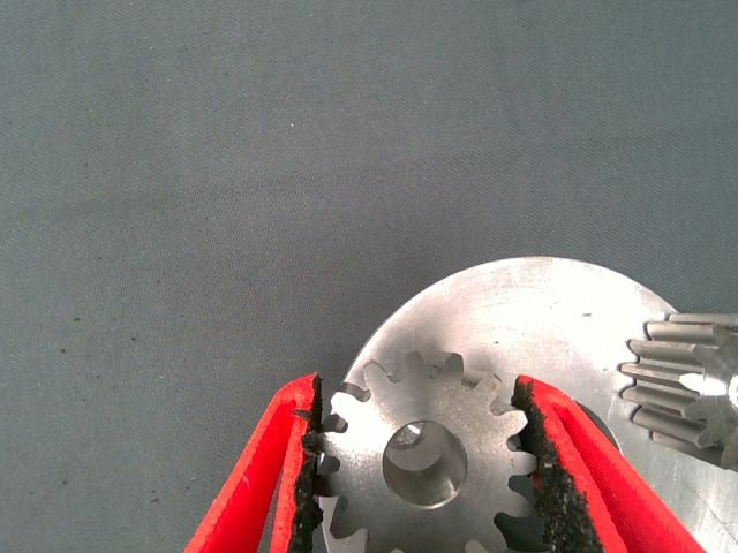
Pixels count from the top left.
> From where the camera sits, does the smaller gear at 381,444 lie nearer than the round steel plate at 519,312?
yes
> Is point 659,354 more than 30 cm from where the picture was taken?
no
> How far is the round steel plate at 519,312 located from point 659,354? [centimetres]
approx 4.2 cm
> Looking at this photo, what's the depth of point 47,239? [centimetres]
13.9 cm or so.
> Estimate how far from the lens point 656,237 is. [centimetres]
It's 15.8 cm away.
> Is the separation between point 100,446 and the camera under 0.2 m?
yes
